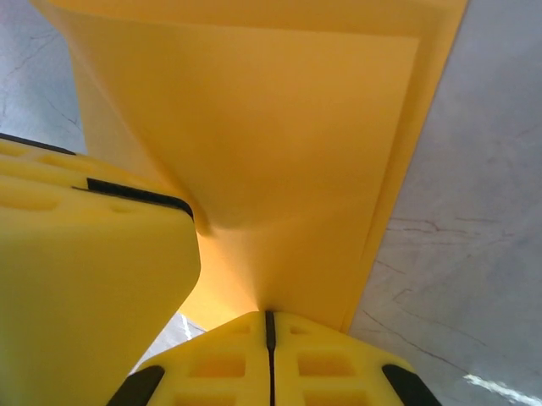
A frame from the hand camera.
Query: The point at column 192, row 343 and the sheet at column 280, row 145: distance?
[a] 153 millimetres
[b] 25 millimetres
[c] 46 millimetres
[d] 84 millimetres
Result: c
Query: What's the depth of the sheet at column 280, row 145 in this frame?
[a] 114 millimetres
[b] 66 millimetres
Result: b
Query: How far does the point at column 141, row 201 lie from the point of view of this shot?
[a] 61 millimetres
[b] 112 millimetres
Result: a
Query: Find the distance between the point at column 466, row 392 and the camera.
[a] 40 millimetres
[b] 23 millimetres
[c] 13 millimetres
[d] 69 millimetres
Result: d
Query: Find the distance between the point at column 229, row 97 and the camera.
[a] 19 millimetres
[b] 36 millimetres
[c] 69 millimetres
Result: c
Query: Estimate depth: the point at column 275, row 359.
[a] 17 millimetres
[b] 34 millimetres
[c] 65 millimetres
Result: c
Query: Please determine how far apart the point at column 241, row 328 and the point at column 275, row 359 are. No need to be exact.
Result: 16 millimetres
